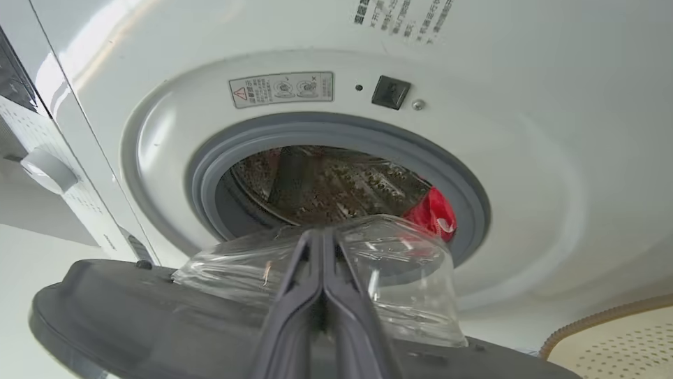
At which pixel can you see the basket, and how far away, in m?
x=655, y=353, 0.43 m
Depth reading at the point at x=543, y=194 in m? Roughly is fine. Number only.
0.31
